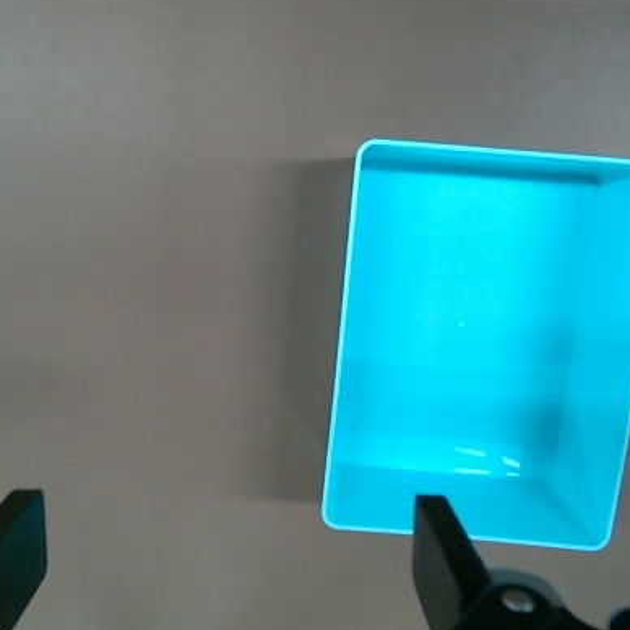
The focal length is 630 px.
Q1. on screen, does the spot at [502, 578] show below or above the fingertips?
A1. Below

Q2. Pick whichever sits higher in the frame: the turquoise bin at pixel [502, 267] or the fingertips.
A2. The turquoise bin at pixel [502, 267]

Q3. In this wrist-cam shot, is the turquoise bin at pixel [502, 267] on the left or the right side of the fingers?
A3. Right

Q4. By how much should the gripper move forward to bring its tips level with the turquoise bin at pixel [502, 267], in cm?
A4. 39 centimeters

